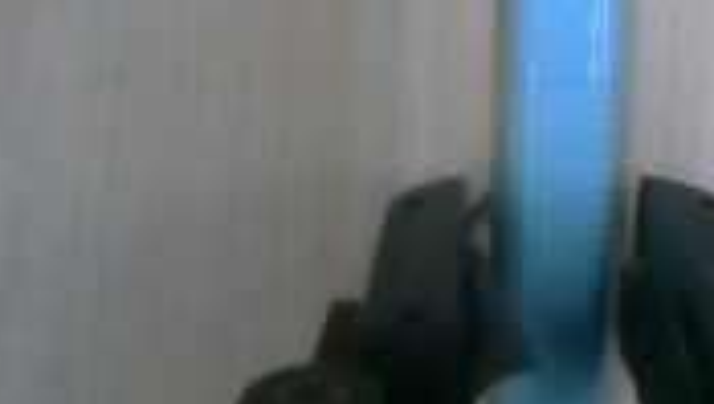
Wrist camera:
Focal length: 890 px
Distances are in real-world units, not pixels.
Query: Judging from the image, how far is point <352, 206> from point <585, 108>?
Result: 33 mm.
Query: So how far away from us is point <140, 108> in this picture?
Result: 118 mm.
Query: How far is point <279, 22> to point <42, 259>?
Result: 45 mm.
